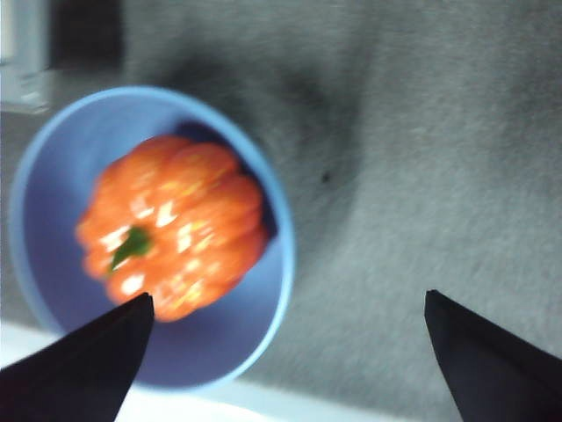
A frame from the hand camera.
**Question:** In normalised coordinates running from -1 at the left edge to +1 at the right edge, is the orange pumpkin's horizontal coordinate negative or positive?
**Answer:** negative

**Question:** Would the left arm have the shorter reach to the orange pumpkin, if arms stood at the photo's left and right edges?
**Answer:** yes

